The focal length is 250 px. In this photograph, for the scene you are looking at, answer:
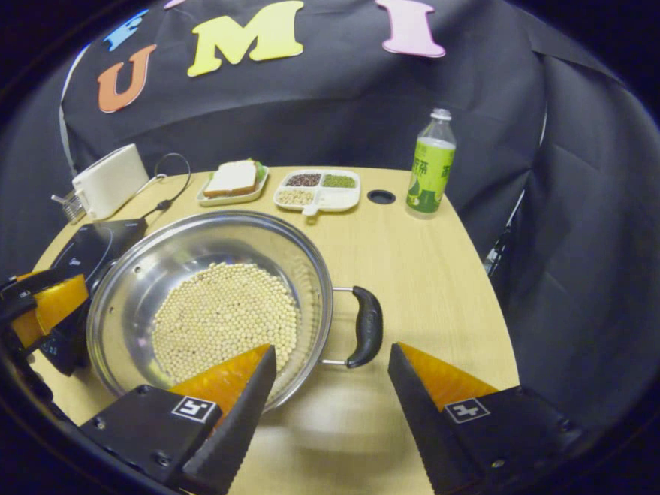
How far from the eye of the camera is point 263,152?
0.671 meters

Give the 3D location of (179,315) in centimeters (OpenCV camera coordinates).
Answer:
(-19.3, 9.7, 25.6)

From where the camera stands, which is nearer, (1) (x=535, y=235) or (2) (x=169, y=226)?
(2) (x=169, y=226)

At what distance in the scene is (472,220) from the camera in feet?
2.481

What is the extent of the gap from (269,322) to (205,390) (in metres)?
0.179

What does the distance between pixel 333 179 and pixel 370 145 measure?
24.9 cm

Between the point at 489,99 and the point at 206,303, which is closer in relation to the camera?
the point at 206,303

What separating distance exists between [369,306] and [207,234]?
244 millimetres

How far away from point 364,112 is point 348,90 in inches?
3.39

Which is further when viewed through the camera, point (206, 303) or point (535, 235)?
point (535, 235)

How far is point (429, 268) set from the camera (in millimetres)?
314

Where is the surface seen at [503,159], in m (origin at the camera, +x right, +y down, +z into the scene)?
(0.538, -0.319, 0.566)

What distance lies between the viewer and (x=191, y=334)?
0.780ft

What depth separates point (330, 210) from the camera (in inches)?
16.29

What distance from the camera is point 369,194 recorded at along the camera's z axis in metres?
0.470

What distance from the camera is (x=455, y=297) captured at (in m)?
0.273

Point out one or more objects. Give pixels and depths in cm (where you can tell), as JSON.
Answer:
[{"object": "steel pot", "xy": [164, 258], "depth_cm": 28.1}, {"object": "black induction cooktop", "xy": [86, 251]}]

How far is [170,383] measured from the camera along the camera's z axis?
180 millimetres
